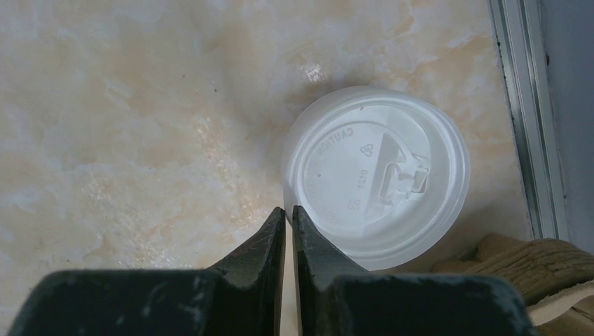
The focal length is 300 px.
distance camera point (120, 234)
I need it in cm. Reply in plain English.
Judging by eye, point (120, 234) is 20.3 cm from the camera.
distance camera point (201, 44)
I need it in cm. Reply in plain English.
Judging by eye, point (201, 44) is 17.1 cm from the camera.
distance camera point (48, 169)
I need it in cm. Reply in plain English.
Judging by eye, point (48, 169) is 18.4 cm from the camera.
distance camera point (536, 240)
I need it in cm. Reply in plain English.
Judging by eye, point (536, 240) is 18.9 cm from the camera.
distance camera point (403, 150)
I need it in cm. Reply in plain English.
Judging by eye, point (403, 150) is 16.3 cm from the camera.
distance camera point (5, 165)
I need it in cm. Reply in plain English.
Judging by eye, point (5, 165) is 18.1 cm from the camera.
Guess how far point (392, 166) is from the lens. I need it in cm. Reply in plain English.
Judging by eye, point (392, 166) is 16.5 cm from the camera.
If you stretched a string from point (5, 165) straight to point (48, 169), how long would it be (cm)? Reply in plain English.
Point (48, 169) lies at a distance from point (5, 165) of about 2.4 cm.
